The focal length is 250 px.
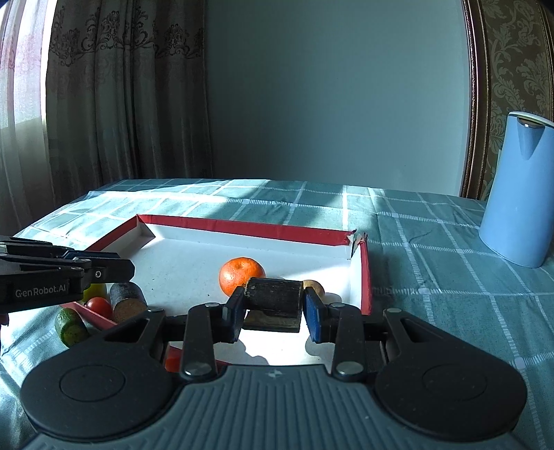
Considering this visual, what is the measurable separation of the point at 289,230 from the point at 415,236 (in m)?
0.20

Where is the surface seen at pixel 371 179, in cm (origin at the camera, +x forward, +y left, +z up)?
(102.0, -40.8, 21.6)

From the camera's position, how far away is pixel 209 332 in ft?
0.25

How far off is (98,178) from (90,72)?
42.9cm

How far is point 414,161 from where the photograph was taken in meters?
0.89

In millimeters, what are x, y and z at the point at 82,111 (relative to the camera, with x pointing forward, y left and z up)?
(709, 728, 454)

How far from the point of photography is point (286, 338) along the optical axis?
0.20 metres

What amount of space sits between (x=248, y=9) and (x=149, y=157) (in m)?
0.87

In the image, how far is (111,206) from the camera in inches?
19.45

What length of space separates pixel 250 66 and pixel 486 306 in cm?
125.2

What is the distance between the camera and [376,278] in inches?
10.61

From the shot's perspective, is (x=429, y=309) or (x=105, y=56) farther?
(x=105, y=56)

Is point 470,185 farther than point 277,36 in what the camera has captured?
No

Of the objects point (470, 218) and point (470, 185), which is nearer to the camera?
point (470, 218)

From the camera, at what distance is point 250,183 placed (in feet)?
1.97

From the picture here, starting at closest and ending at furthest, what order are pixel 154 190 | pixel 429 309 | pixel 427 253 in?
pixel 429 309
pixel 427 253
pixel 154 190

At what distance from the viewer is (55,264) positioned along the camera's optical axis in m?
0.11

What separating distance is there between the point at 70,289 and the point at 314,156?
109.4 cm

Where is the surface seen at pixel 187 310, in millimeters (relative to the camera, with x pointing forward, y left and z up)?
(230, 82, -76)

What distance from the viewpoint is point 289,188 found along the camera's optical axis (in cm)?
56.2

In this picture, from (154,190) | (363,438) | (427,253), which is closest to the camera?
(363,438)

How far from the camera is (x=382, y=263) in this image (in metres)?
0.29

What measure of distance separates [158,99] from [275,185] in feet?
2.95
